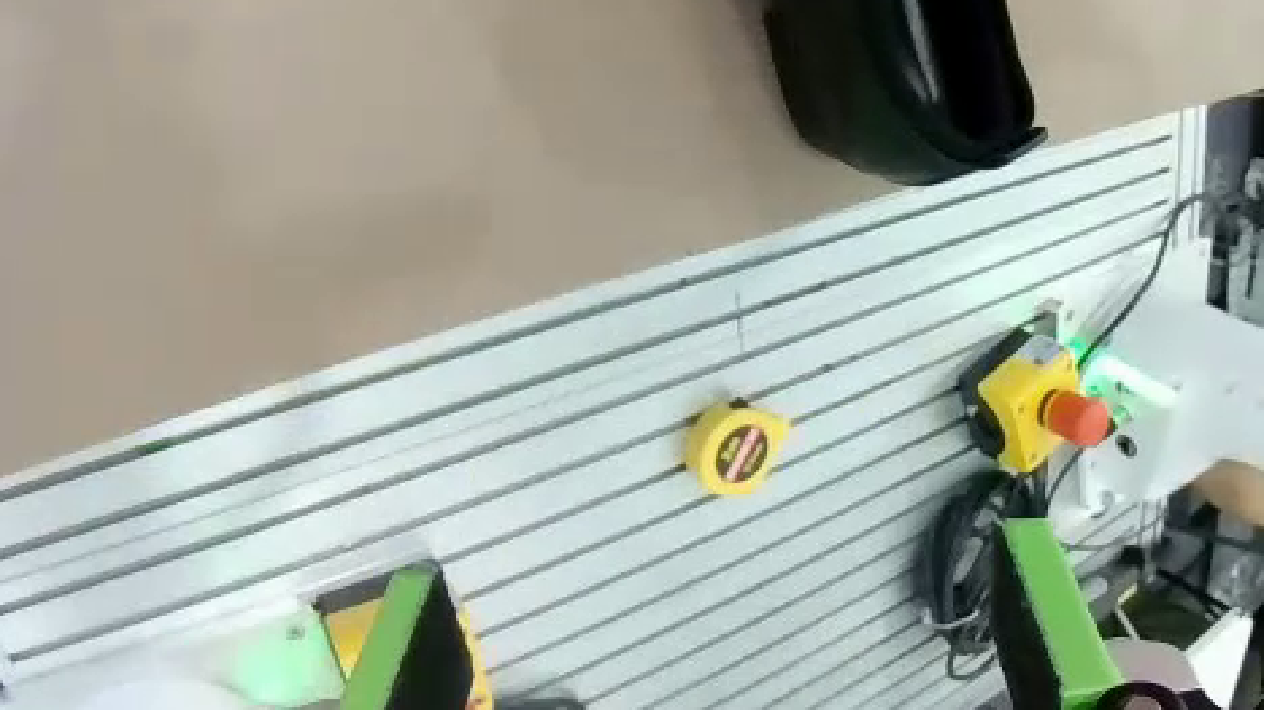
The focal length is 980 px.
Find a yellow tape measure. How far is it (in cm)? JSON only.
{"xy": [735, 441], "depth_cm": 61.3}
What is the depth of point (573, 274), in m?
0.382
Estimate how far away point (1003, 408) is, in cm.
73.6
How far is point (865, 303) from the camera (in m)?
0.676
